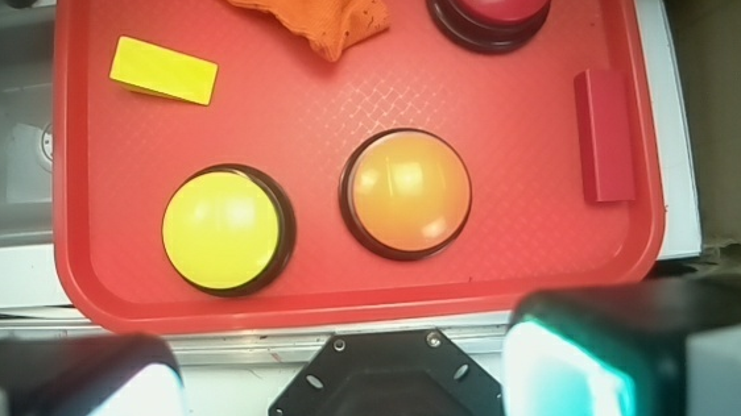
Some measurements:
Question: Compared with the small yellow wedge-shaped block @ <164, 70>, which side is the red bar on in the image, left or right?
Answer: right

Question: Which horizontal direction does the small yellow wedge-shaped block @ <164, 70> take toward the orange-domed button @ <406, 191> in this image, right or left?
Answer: right

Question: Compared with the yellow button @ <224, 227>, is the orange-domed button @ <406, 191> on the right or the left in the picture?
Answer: right

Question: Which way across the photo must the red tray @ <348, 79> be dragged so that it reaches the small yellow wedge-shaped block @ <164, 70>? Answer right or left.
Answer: left

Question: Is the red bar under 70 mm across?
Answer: yes

